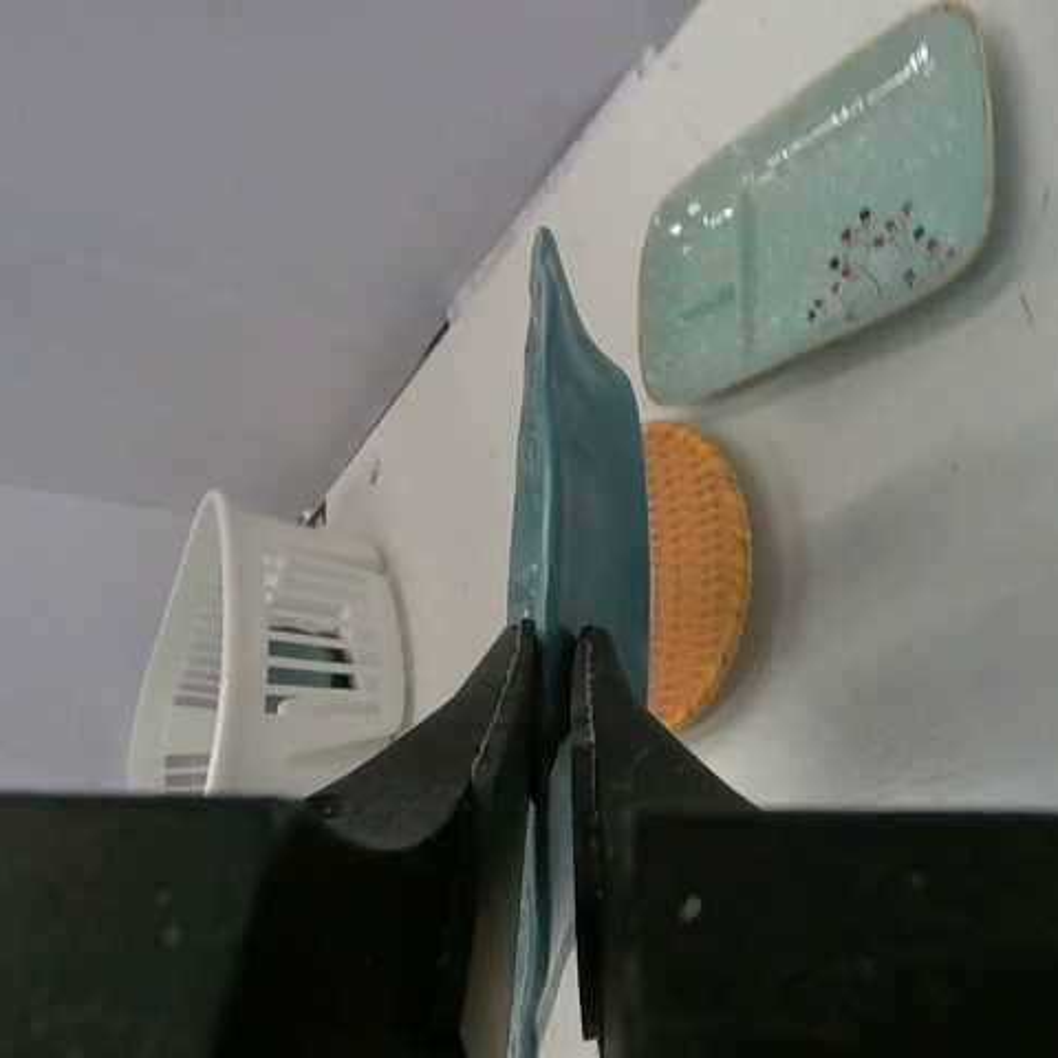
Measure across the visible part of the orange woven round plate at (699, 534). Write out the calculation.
True size: about 14.1 cm
Edge pixels: (695, 431), (703, 709)
Size in pixels = sqrt((703 - 695)^2 + (709 - 431)^2) = 278 px
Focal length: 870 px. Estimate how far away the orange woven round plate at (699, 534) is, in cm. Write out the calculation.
Depth = focal length * true size / size in pixels = 870 * 14.1 / 278 = 44.1 cm
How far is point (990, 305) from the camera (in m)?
0.343
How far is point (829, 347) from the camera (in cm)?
41.0
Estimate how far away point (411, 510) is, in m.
0.812
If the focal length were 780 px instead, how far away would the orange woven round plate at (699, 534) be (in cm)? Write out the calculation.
Depth = focal length * true size / size in pixels = 780 * 14.1 / 278 = 39.6 cm
